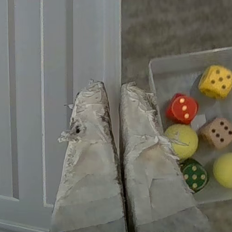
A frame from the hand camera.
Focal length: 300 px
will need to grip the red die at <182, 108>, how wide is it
Approx. 5.4 centimetres
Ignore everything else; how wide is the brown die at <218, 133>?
Approx. 5.3 centimetres
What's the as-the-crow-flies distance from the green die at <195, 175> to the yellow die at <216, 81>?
Approx. 18.0 centimetres
